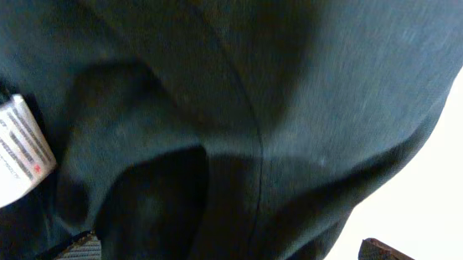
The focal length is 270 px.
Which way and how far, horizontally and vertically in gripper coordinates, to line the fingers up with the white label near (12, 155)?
left: 7.1cm and up: 3.2cm
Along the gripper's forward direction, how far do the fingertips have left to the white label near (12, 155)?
0.8cm
